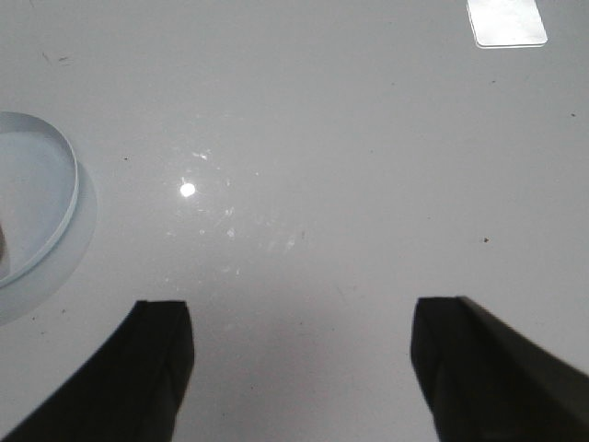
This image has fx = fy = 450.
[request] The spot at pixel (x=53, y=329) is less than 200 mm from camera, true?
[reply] no
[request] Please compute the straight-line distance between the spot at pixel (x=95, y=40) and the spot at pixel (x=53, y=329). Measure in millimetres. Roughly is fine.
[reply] 314
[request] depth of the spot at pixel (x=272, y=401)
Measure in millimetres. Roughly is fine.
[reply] 325
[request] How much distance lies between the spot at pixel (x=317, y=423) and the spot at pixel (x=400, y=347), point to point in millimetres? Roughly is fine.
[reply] 80
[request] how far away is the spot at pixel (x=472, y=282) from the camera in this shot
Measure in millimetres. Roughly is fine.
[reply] 357
